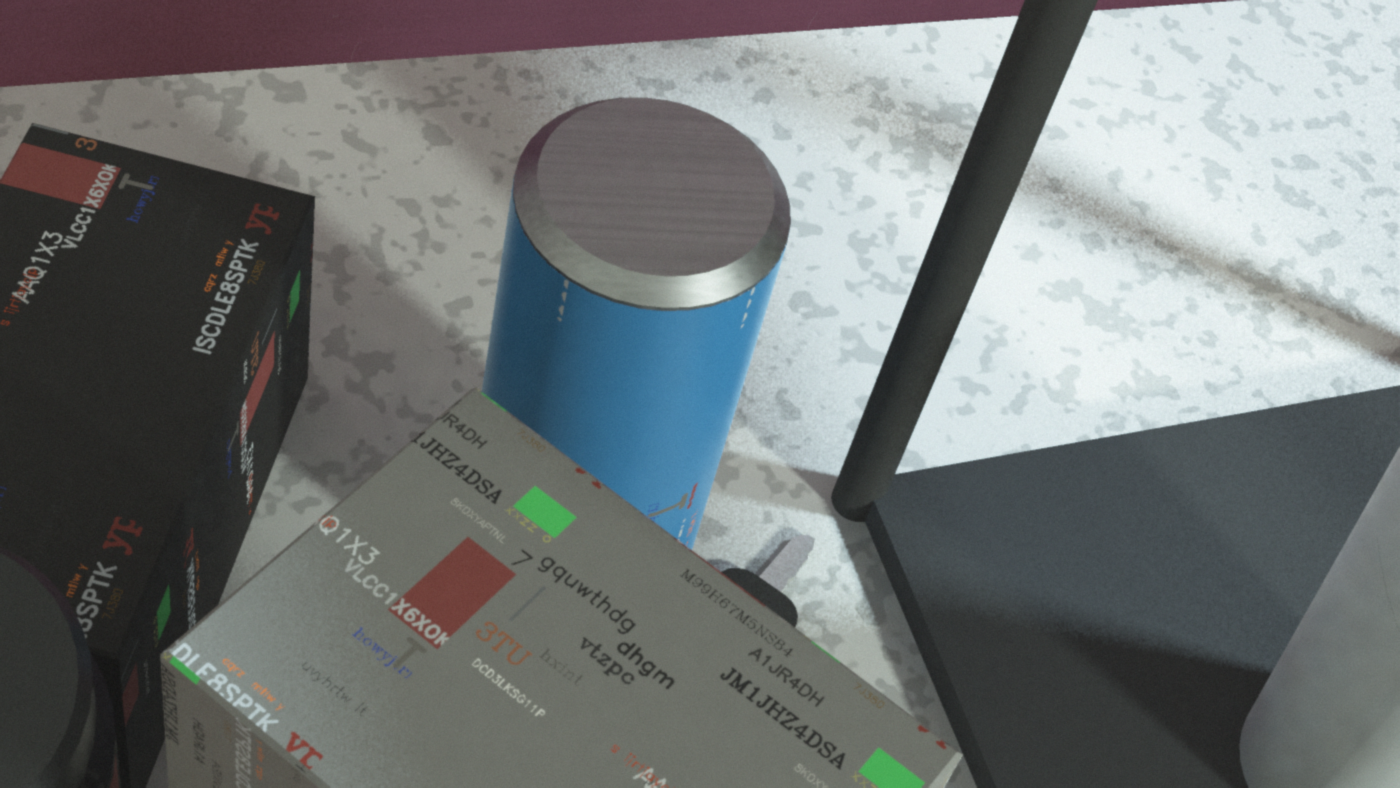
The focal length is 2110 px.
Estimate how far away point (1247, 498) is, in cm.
53.6
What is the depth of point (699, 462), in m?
0.434
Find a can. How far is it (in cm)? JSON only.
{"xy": [636, 294], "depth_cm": 38.2}
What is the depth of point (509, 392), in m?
0.422
